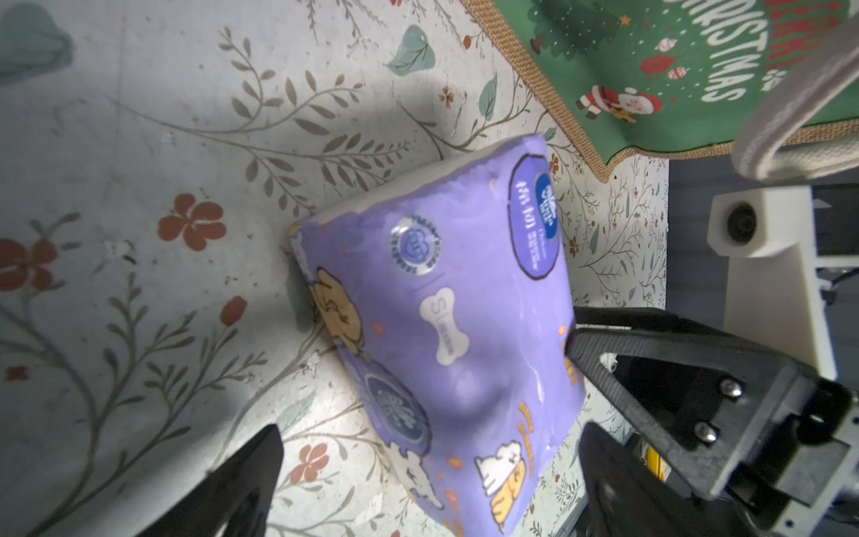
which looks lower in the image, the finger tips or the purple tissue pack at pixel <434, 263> The finger tips
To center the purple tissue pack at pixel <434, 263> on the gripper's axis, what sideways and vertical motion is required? Right 0.1cm, up 4.9cm
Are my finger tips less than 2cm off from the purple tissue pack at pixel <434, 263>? No
